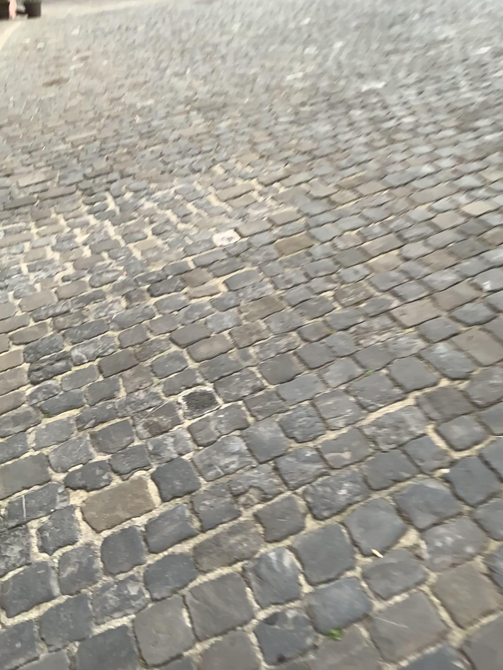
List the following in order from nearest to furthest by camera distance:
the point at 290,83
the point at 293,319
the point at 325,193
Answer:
the point at 293,319
the point at 325,193
the point at 290,83

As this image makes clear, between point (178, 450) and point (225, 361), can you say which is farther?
point (225, 361)

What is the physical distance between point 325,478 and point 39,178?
3.18 m

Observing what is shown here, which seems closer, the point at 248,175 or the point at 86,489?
the point at 86,489

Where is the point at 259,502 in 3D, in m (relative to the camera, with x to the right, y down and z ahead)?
(0.02, 0.48, 1.58)

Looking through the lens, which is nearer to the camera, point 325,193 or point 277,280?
point 277,280

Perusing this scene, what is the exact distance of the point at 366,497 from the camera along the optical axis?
1.55 metres

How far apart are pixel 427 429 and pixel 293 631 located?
0.72 meters

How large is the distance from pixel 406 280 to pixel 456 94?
8.56 ft

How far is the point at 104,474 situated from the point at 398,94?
3.84 meters

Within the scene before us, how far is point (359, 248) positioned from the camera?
256 cm

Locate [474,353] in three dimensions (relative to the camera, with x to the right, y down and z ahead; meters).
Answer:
(0.77, 0.07, 1.93)

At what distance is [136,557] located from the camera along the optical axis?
1487mm

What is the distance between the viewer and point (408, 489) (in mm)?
1548

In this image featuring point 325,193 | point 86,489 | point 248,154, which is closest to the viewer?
point 86,489

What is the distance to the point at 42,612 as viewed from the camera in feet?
4.57

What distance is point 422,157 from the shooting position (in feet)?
10.9

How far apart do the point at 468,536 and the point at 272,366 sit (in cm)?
87

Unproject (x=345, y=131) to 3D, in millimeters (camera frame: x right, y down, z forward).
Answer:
(643, -1395, 3842)

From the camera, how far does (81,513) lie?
5.30 ft

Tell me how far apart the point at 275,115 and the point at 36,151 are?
187 centimetres

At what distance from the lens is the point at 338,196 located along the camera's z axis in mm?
3031

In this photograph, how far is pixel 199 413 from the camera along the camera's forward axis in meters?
1.89
